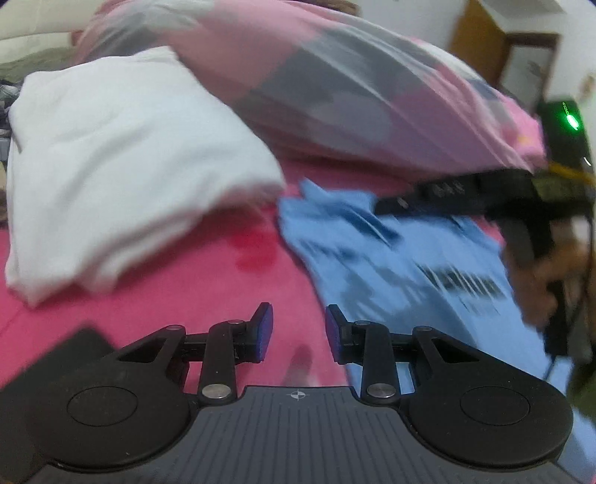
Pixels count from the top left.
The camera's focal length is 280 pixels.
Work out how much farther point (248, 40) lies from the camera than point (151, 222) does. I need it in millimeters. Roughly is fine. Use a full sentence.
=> From the viewpoint, point (248, 40) is farther than point (151, 222) by approximately 109 millimeters.
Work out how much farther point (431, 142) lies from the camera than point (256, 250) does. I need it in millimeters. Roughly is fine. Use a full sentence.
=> From the viewpoint, point (431, 142) is farther than point (256, 250) by approximately 129 millimeters.
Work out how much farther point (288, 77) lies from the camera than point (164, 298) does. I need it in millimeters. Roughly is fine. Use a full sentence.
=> From the viewpoint, point (288, 77) is farther than point (164, 298) by approximately 143 millimeters.
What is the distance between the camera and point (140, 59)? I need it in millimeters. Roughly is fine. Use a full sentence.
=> The distance between the camera and point (140, 59) comes out to 258 millimeters.
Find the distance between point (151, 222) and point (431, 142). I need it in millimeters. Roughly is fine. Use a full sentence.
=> As the crow flies, point (151, 222) to point (431, 142) is 407 millimeters.
